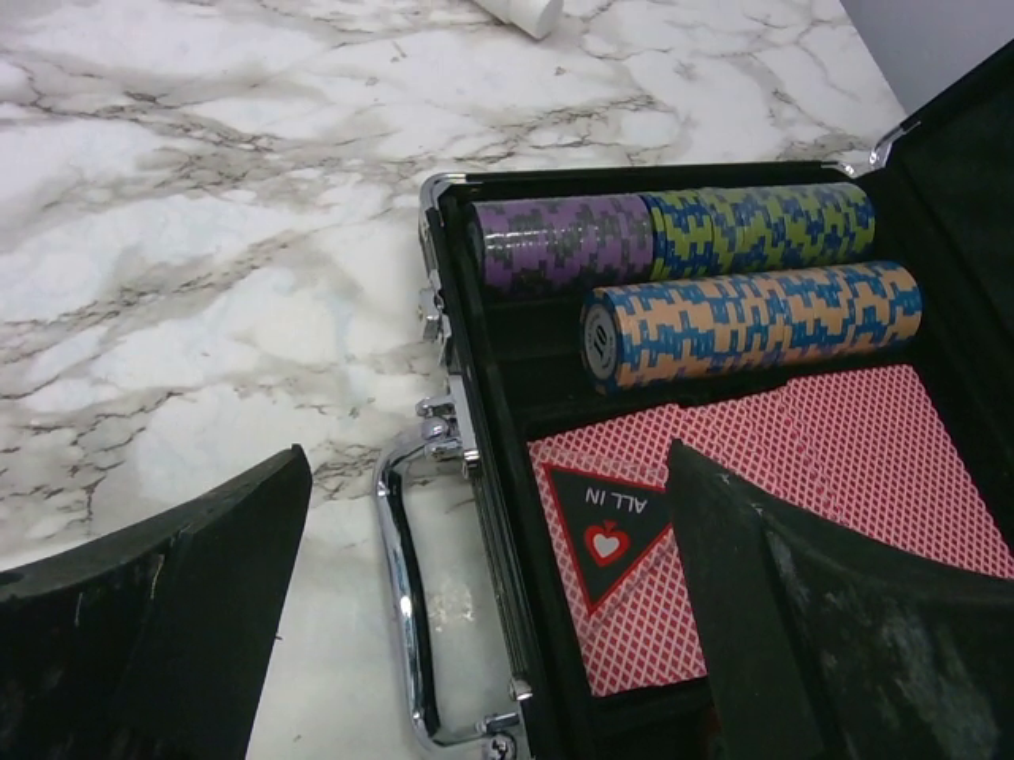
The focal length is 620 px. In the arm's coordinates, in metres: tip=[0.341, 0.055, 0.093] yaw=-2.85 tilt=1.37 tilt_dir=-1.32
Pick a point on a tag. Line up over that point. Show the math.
Tag: at (604, 543)
Spot straight below the gripper: (458, 541)
Offset right in the picture ≈ 0.046 m
Offset up in the picture ≈ -0.003 m
Picture right, in the arm's axes = (cos(yaw), sin(yaw)) = (cos(-2.85), sin(-2.85)) = (-0.958, -0.287)
Picture up, in the arm's axes = (-sin(yaw), cos(yaw)) = (0.287, -0.958)
Move = offset right × picture right + offset up × picture up = 0.046 × (-0.958, -0.287) + (-0.003) × (0.287, -0.958) = (-0.045, -0.010) m
Goal = tip + move = (0.341, 0.055) + (-0.045, -0.010) = (0.296, 0.045) m
Distance to move = √((-0.045)² + (-0.010)²) = 0.046 m
Lined up already (within 0.02 m)? 0.046 ≥ 0.02, so no
